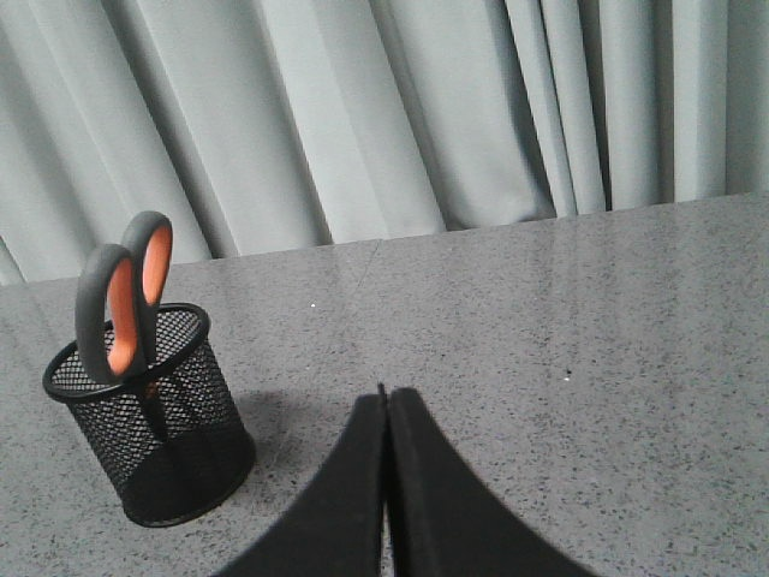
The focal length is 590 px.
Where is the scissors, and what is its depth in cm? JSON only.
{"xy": [126, 273], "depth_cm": 25.7}
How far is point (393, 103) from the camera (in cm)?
59.0
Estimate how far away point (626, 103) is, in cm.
55.9
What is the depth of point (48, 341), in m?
0.59
